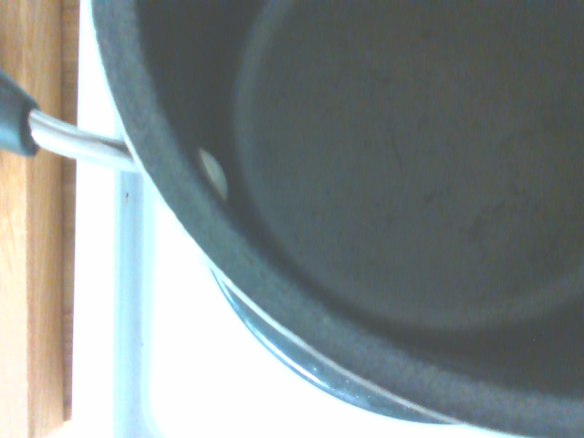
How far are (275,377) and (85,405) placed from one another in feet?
0.225

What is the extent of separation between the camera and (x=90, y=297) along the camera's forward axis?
0.201 metres

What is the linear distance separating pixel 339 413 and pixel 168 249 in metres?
0.085

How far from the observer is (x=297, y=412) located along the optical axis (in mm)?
199

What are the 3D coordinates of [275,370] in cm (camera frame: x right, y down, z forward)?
(-0.7, 5.6, 20.0)

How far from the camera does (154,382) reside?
202 millimetres

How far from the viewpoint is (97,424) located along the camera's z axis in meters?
0.200

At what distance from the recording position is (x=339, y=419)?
0.199 metres

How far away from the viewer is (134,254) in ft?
0.665

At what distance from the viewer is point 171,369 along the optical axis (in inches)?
7.94

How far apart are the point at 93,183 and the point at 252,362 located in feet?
0.285

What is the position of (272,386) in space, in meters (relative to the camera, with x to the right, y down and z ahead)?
(-0.007, 0.062, 0.200)

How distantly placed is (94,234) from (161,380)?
0.190 ft

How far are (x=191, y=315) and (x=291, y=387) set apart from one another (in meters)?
0.045

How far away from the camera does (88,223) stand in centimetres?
20.2

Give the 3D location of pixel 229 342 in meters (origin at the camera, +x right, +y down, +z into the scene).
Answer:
(-0.023, 0.047, 0.201)

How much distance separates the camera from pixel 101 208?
20.2 cm

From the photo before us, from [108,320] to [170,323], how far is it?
2.2cm
